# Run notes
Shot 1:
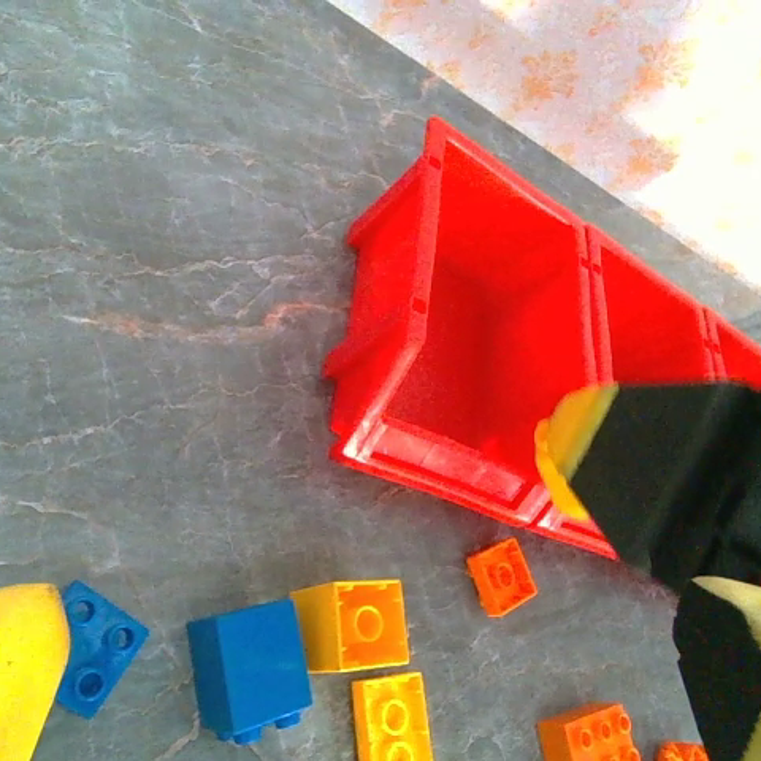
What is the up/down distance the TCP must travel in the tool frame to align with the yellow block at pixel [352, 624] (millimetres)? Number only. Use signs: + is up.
-114

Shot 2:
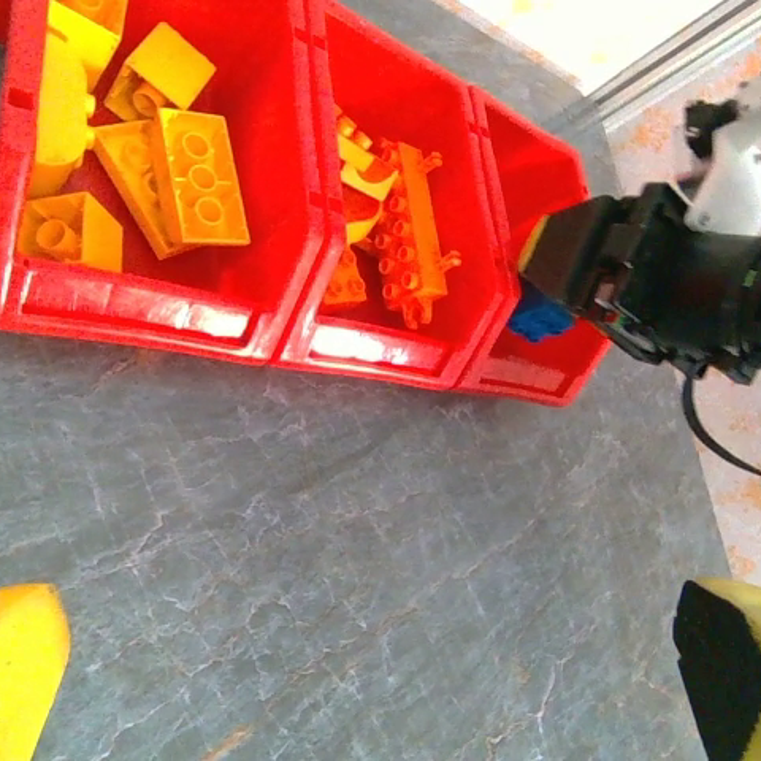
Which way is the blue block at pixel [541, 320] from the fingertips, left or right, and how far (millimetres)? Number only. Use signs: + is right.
101

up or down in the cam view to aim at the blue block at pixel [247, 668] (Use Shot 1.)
down

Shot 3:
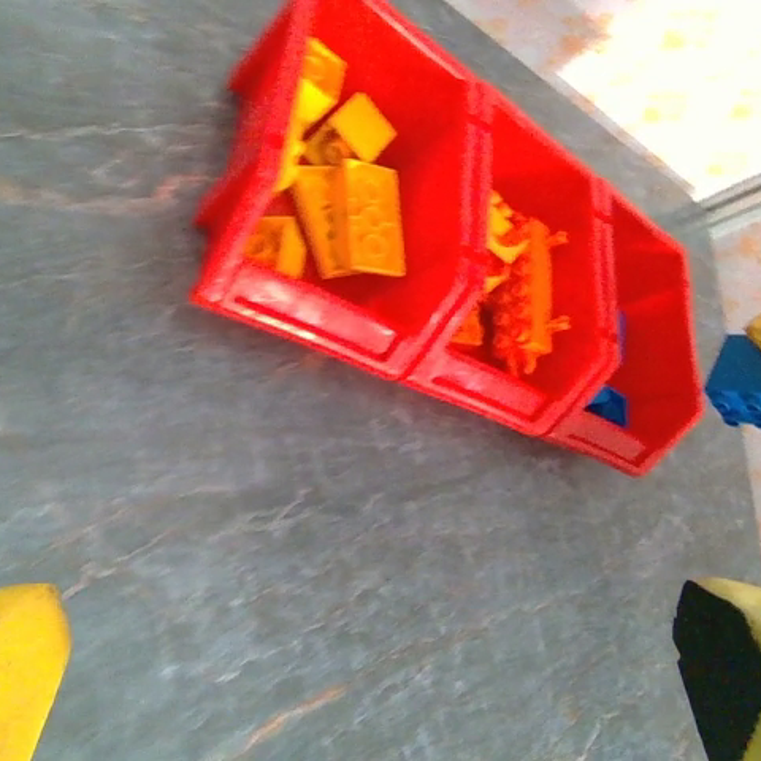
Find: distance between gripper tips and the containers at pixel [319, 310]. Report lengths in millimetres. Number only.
215

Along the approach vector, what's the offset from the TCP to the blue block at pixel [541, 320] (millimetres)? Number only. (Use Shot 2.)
274

